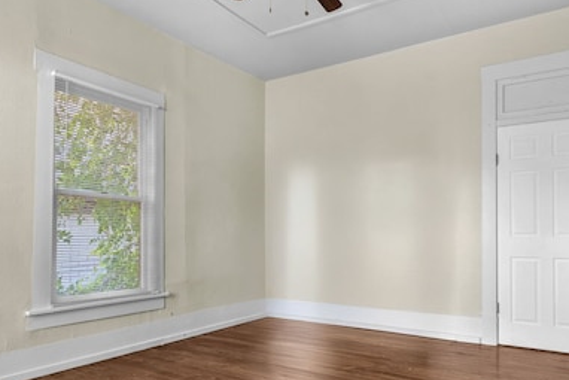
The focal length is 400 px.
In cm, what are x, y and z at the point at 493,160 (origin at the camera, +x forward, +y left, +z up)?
(359, -200, 28)

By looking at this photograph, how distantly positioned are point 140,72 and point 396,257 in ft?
10.2

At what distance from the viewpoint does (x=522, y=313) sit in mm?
3288

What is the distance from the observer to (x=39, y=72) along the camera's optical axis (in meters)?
3.50

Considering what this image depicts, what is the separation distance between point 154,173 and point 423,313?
3.05 metres

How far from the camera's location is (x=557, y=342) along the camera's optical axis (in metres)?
3.07

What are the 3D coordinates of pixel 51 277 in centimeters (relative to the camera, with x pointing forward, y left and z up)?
(338, 178, -71)

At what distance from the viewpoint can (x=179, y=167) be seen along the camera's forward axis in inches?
174

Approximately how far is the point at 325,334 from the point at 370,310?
23.6 inches

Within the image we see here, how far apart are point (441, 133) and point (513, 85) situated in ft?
2.54

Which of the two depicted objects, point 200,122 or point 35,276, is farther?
point 200,122

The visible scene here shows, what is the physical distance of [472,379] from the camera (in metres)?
2.58

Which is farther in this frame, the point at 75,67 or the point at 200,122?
the point at 200,122

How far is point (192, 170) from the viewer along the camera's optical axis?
14.9 ft

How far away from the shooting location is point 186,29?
4.32m

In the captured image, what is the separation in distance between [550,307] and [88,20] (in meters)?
4.71

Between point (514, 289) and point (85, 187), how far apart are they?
391 cm

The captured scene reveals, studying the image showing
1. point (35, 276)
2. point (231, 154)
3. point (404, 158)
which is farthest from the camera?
point (231, 154)

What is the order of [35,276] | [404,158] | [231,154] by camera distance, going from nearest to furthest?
[35,276] < [404,158] < [231,154]

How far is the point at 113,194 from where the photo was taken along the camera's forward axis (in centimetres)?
388

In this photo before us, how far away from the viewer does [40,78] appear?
3.50m

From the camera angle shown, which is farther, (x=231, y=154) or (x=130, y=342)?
(x=231, y=154)

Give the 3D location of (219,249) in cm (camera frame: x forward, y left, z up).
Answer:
(473, 71, -71)
